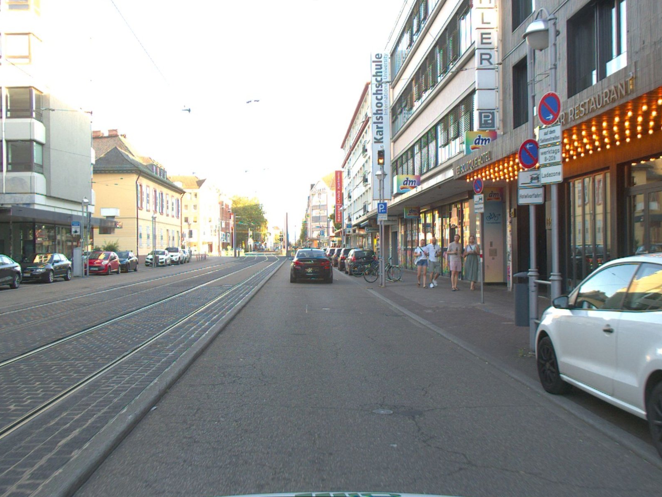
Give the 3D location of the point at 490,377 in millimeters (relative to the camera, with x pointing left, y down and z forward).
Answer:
(-1919, 1477, 8131)

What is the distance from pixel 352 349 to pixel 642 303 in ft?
17.8

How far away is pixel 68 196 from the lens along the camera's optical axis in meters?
46.5

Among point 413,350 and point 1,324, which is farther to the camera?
point 1,324

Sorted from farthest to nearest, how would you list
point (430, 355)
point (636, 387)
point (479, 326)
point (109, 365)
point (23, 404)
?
point (479, 326), point (430, 355), point (109, 365), point (23, 404), point (636, 387)

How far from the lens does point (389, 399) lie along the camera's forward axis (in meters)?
6.94

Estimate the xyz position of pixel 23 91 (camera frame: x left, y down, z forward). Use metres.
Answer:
(19.79, -9.61, 42.48)

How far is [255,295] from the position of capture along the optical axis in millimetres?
21079

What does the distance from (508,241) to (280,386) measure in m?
15.7

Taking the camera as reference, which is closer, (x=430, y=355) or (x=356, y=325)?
(x=430, y=355)

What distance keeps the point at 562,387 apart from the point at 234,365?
4.02 m

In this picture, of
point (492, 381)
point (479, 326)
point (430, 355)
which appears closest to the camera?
point (492, 381)

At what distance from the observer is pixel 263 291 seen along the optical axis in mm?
23447

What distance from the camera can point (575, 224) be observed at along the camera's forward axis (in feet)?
55.8

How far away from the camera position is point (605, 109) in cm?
1094

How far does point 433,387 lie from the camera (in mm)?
7509

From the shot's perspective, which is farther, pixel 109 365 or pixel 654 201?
pixel 654 201

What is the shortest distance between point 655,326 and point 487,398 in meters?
2.16

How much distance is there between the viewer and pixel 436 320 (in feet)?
47.0

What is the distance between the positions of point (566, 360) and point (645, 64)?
5.07 meters

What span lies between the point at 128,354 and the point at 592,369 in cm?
601

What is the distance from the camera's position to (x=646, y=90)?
9.61 meters

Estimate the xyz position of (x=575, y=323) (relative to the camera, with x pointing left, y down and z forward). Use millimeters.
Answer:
(-2362, 689, 6535)
